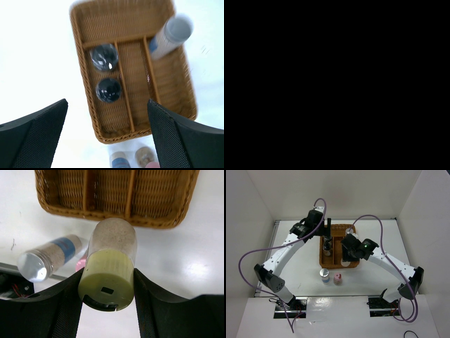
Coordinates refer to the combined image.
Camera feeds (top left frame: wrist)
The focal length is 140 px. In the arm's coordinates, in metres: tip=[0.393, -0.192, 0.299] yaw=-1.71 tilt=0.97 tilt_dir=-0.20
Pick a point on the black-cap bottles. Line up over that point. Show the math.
Black-cap bottles: at (108, 89)
Where the gripper would land: (102, 98)
Gap right in the image ≈ 0.012 m
Gap up in the image ≈ 0.019 m
Image right, in the arm's axes = (cos(yaw), sin(yaw)) = (cos(-1.71), sin(-1.71)) = (-0.139, -0.990)
Image up, in the arm's axes = (-sin(yaw), cos(yaw)) = (0.990, -0.139)
Move = gap right × image right + gap up × image up = 0.012 × (-0.139, -0.990) + 0.019 × (0.990, -0.139) = (0.017, -0.015) m
New position = tip + move = (0.393, -0.192) + (0.017, -0.015) = (0.410, -0.207) m
Distance to move = √(0.017² + (-0.015)²) = 0.023 m
Already lined up (within 0.02 m)? 0.023 ≥ 0.02, so no
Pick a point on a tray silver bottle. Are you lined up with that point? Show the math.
Tray silver bottle: at (171, 34)
Where the gripper would land: (102, 98)
Gap right in the image ≈ 0.142 m
Gap up in the image ≈ 0.134 m
Image right, in the arm's axes = (cos(yaw), sin(yaw)) = (cos(-1.71), sin(-1.71)) = (-0.139, -0.990)
Image up, in the arm's axes = (-sin(yaw), cos(yaw)) = (0.990, -0.139)
Move = gap right × image right + gap up × image up = 0.142 × (-0.139, -0.990) + 0.134 × (0.990, -0.139) = (0.113, -0.159) m
New position = tip + move = (0.393, -0.192) + (0.113, -0.159) = (0.506, -0.351) m
Distance to move = √(0.113² + (-0.159)²) = 0.195 m
Lined up (within 0.02 m)? 0.195 ≥ 0.02, so no
